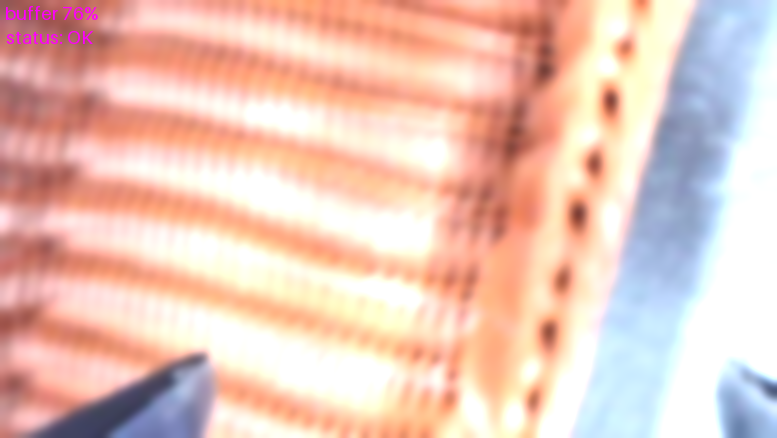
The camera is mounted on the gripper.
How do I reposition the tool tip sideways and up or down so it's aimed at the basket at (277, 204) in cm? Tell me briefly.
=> Just 5.8 cm to the left and 0.5 cm up.
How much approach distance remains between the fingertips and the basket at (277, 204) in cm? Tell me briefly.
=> Around 8.1 cm forward.
